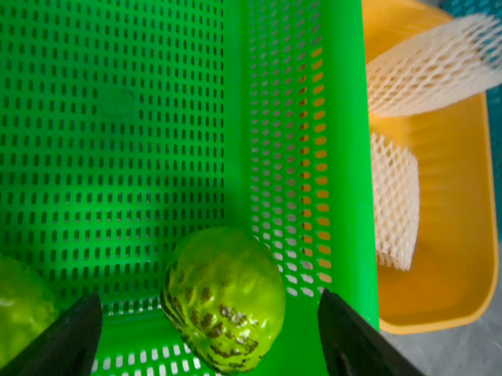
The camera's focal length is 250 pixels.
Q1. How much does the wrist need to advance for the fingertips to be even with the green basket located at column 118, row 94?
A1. 0.127 m

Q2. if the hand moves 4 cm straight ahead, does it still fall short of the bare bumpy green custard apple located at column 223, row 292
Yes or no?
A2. no

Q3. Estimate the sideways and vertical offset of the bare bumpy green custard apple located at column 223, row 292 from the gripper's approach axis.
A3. 0.004 m right / 0.021 m down

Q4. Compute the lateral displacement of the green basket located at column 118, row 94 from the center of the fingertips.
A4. 0.072 m left

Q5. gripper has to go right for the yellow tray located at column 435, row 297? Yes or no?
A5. yes

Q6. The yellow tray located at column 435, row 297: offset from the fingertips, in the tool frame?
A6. 0.188 m right / 0.103 m down / 0.080 m forward

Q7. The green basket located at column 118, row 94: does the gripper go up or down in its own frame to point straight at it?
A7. up

